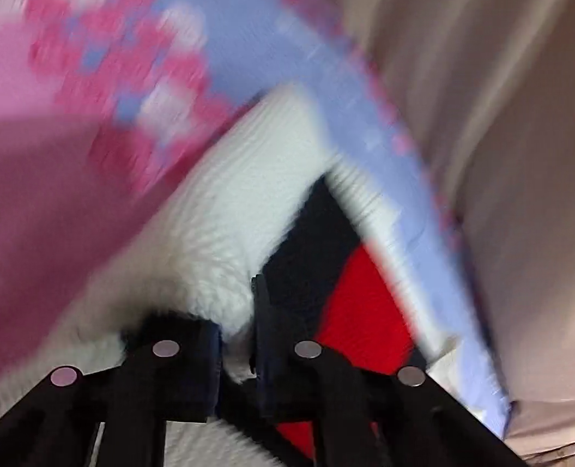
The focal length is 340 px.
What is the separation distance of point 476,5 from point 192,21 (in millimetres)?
290

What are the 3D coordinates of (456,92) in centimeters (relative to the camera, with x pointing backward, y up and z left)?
(-33.9, 15.7, -20.6)

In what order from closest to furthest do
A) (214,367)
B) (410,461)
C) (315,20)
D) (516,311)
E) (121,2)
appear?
(410,461), (214,367), (121,2), (315,20), (516,311)

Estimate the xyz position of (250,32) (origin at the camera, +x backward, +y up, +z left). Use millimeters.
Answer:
(-226, 153, 24)

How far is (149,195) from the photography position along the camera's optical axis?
0.465 feet

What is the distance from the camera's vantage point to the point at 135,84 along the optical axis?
148 millimetres

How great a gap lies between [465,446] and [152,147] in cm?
16.5

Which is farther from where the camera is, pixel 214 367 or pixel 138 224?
pixel 138 224

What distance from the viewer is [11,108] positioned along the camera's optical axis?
99 mm

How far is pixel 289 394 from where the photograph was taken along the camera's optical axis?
0.072 meters

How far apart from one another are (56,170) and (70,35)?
0.254 ft

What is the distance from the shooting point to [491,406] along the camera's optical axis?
0.469m

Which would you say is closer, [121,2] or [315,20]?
[121,2]

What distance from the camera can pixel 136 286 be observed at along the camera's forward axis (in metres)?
0.095

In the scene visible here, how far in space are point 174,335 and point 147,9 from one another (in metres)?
0.189

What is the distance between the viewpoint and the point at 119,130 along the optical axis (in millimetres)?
137

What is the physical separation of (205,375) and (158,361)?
0.038 feet

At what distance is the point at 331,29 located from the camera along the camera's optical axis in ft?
1.154

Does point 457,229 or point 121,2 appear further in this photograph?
point 457,229

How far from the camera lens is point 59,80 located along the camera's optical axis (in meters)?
0.117

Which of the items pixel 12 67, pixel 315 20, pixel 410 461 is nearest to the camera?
pixel 410 461

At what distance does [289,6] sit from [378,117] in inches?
6.14

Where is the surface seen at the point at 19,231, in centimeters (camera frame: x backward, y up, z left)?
(-9.7, -0.2, 9.8)
